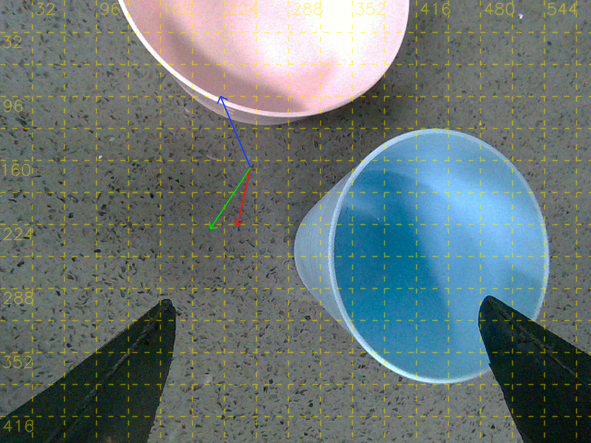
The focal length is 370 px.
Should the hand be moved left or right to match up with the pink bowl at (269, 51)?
Left
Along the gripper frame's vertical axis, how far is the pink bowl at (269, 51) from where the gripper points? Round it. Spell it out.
Up five centimetres
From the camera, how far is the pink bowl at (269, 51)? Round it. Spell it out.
Eighteen centimetres
